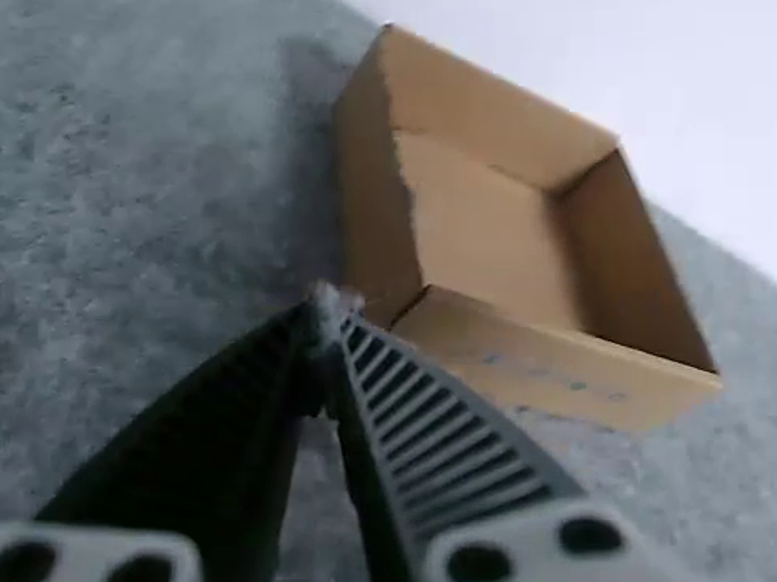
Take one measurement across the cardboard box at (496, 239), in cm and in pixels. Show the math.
Physical span: about 17.3 cm
Edge pixels: (340, 161), (706, 344)
Span in the image = sqrt((706 - 340)^2 + (344 - 161)^2) = 409 px
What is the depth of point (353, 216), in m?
0.287
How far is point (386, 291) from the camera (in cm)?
24.3
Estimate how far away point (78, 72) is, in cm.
26.9
